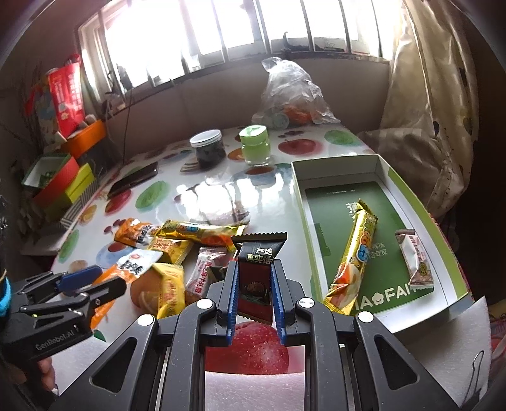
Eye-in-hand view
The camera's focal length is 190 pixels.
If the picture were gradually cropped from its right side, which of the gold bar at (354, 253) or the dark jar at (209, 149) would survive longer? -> the dark jar
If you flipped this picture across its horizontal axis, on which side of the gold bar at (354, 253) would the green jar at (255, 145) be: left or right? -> left
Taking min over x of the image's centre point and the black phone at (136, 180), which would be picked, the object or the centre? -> the object
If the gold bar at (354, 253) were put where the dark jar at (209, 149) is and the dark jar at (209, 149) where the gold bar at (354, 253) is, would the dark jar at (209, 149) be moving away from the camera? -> no
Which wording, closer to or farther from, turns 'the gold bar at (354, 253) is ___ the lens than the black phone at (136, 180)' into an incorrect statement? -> farther from
